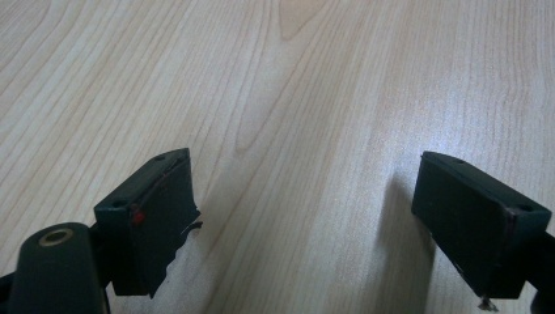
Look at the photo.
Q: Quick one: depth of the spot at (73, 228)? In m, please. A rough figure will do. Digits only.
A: 0.07
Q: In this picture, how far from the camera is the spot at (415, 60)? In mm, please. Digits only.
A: 124
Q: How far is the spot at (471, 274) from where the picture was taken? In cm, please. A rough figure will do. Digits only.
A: 7
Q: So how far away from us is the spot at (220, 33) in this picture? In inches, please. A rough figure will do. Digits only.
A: 5
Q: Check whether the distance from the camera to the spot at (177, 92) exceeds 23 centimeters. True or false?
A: False.
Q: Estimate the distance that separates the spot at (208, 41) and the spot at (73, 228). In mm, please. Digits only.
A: 101
